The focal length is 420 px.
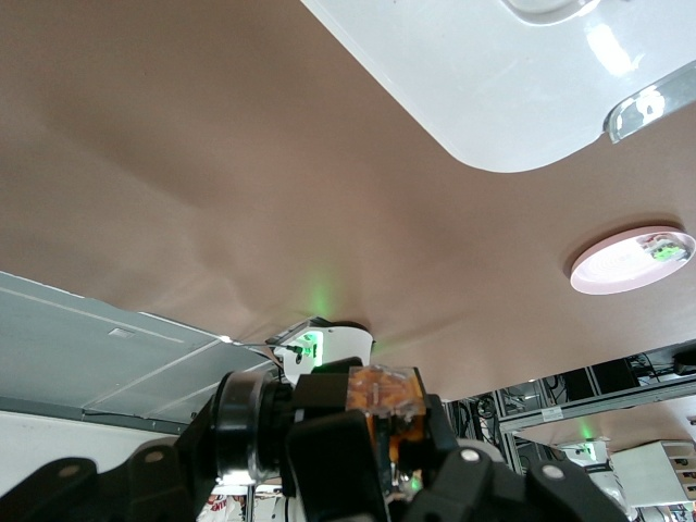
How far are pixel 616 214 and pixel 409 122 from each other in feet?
1.187

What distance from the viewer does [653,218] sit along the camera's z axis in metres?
0.608

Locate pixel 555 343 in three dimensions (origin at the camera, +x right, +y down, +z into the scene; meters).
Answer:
(0.491, 0.187, 1.011)

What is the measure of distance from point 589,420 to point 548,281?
1.484 metres

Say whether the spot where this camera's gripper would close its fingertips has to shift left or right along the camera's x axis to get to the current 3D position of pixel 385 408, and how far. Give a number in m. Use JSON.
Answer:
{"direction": "right", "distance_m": 0.021}

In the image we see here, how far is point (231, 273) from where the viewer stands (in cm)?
67.2

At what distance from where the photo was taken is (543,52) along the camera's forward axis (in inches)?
8.73

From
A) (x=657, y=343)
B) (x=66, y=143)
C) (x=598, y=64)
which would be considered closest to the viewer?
(x=598, y=64)

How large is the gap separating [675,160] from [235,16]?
527 mm

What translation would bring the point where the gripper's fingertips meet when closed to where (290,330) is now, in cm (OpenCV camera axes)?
(-11.3, 6.9, 69.4)

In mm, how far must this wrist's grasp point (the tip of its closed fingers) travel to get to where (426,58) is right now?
189

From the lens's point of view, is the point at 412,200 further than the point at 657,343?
No

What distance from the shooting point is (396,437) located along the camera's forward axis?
0.128 m

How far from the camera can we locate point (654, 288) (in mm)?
805

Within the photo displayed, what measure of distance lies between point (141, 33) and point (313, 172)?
0.214m

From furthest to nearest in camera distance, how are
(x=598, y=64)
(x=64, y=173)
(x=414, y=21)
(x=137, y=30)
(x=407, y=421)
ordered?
(x=64, y=173) → (x=137, y=30) → (x=598, y=64) → (x=414, y=21) → (x=407, y=421)

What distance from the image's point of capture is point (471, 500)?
3.55 inches

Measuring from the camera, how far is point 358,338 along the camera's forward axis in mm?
861

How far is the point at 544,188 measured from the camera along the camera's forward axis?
0.542 meters

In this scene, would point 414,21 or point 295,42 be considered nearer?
point 414,21

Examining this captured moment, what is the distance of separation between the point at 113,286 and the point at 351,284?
1.281 ft

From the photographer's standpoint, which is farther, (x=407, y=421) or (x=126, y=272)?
(x=126, y=272)

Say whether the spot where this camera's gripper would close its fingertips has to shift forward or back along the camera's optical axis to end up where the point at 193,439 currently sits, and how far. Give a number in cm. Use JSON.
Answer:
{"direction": "back", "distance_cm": 4.2}

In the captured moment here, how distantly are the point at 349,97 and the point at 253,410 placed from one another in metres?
0.355

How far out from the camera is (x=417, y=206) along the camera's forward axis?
558mm

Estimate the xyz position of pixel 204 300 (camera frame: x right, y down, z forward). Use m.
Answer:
(-0.257, 0.061, 0.739)

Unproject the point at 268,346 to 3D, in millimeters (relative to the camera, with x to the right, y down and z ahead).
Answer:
(-180, 174, 909)
